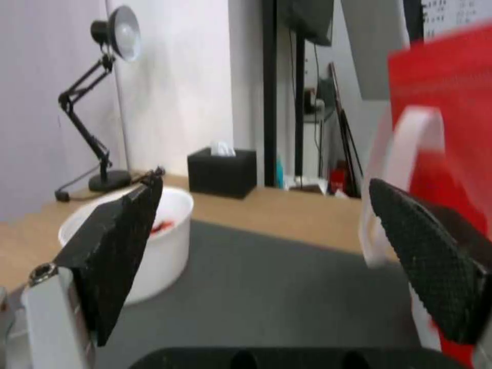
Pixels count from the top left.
1. how long the black tissue box @ (223, 176) in real life
A rough figure will do. Write numbers in words.
twenty-three centimetres
2. Where along the depth axis is the black tissue box @ (223, 176), counting from the camera? A rough figure will do. Write numbers in words.
seventy-eight centimetres
3. Could you estimate how far the white bowl @ (164, 259) is from the camera? A rough figure will do. Write numbers in words.
forty-two centimetres
